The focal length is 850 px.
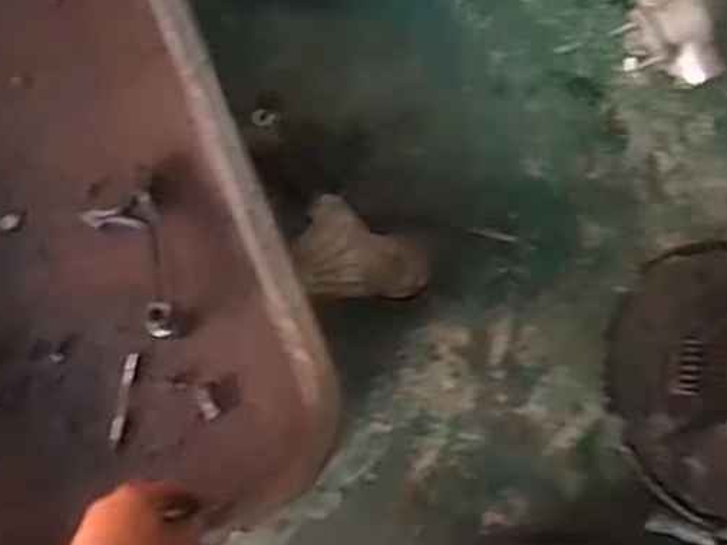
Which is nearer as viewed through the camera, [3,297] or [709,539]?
[709,539]

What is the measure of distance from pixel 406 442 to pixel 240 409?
14.1 centimetres

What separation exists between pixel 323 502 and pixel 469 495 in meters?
0.12

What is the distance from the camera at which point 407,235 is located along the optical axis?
74.8 centimetres

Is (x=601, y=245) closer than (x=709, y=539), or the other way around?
(x=709, y=539)

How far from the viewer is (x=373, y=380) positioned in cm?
73.6

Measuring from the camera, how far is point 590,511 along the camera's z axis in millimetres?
698

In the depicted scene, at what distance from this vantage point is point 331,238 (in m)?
0.73

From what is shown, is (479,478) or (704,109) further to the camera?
(704,109)

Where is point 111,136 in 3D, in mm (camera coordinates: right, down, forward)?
(-234, -127, 789)

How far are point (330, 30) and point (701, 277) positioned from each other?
425 millimetres

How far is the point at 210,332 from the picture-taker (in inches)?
28.92

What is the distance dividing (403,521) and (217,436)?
0.543 ft

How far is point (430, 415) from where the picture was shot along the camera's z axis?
732 mm

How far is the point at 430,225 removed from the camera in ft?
2.48

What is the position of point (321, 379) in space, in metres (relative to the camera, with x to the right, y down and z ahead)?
(-0.029, 0.076, 0.634)

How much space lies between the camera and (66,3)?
81.6 centimetres

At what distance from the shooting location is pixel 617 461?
0.70 meters

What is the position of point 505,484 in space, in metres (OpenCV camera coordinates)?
(0.116, 0.169, 0.714)

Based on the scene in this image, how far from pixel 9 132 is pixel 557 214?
1.680 ft

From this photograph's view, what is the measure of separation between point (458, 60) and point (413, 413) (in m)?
0.34
